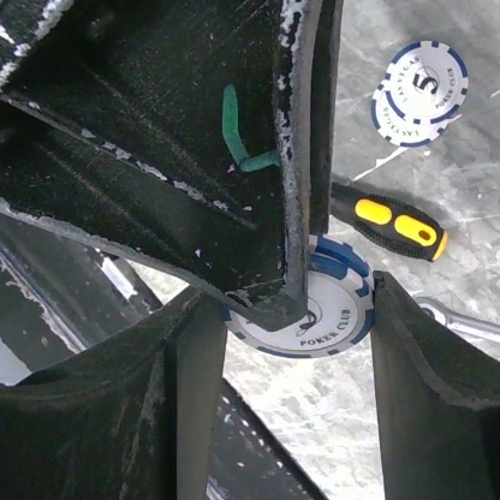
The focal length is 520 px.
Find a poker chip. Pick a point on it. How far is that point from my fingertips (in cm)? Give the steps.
Where the fingertips would meet: pixel (299, 278), depth ~ 14.9 cm
Poker chip: pixel (428, 76), depth ~ 25.2 cm
Forward = object depth - fingertip depth = 25.2 - 14.9 = 10.3 cm
Right of the fingertips ~ 5.8 cm
Down from the fingertips ~ -8.5 cm
Total distance = sqrt(forward**2 + right**2 + down**2) = sqrt(10.3**2 + 5.8**2 + (-8.5)**2) = 14.6 cm
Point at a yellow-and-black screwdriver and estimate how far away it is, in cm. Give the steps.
Location: (397, 226)
Edge pixels: (377, 243), (395, 200)
Apparent size = sqrt((395 - 377)**2 + (243 - 200)**2) = 47 px
True size ~ 2.4 cm
Distance from the camera = focal length * true size / apparent size = 520 * 2.4 / 47 = 26.6 cm
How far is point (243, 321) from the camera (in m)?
0.134
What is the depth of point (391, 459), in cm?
10.2
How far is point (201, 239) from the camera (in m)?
0.107
